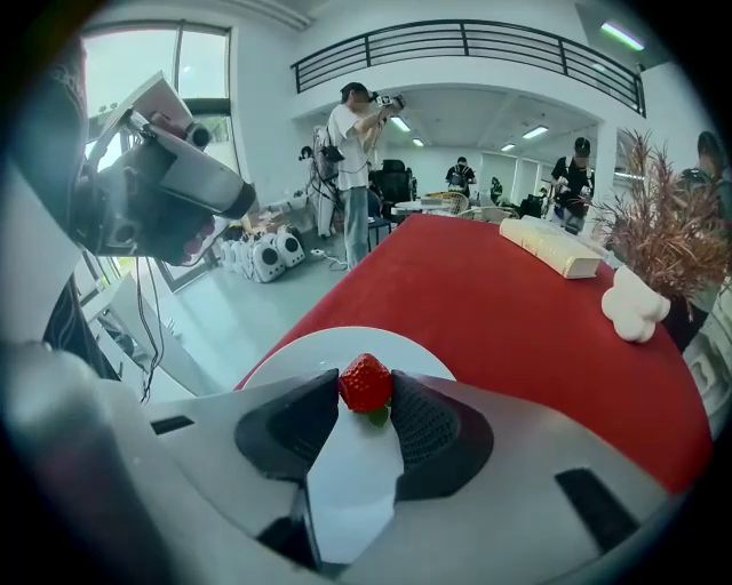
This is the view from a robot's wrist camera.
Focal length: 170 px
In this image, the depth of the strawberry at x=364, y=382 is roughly 0.09 m.
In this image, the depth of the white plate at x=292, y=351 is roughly 0.13 m.
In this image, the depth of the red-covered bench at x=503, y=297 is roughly 0.19 m.
